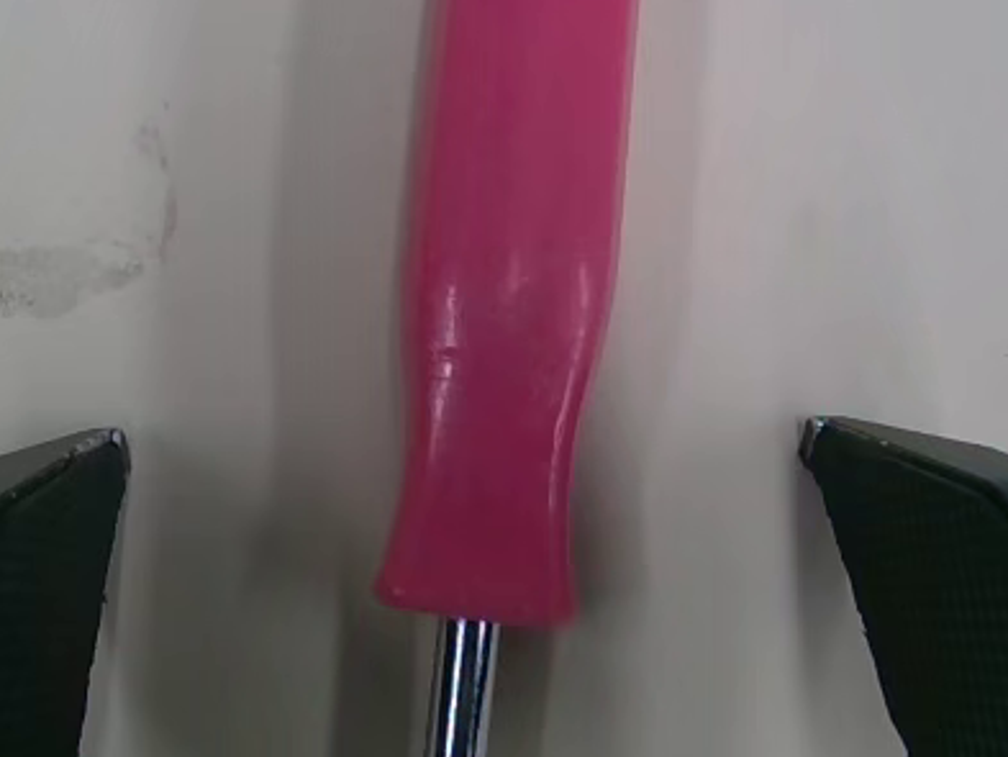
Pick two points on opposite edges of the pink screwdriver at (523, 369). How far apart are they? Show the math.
True size: about 1.7 cm
Edges: (402, 359), (591, 376)
Apparent size = sqrt((591 - 402)^2 + (376 - 359)^2) = 190 px
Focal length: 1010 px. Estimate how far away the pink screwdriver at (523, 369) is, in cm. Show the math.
Depth = focal length * true size / apparent size = 1010 * 1.7 / 190 = 9.0 cm
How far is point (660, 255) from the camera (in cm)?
10.3
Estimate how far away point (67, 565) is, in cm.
8.3
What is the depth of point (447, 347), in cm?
9.0
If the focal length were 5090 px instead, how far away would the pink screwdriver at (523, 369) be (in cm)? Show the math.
Depth = focal length * true size / apparent size = 5090 * 1.7 / 190 = 45.5 cm
